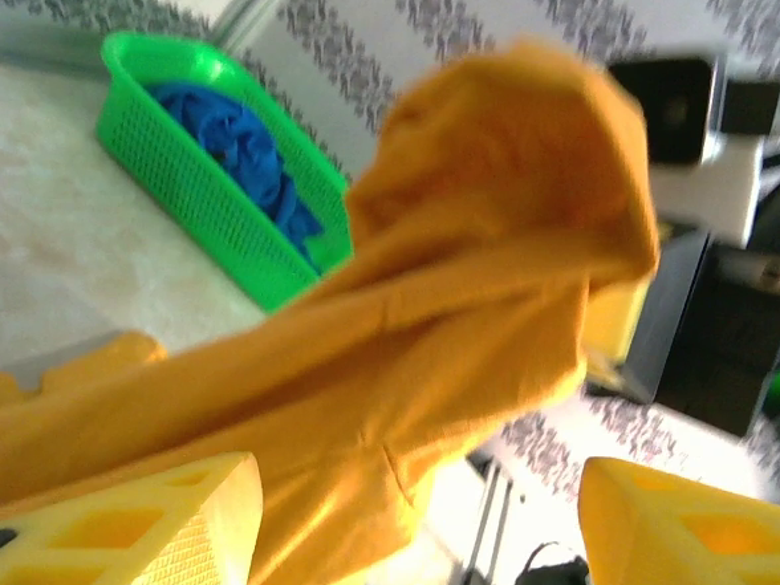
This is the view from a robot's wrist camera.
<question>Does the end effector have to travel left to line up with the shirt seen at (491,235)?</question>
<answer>no</answer>
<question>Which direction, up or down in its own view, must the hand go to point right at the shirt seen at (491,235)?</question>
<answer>up</answer>
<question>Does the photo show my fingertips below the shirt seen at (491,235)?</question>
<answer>yes</answer>
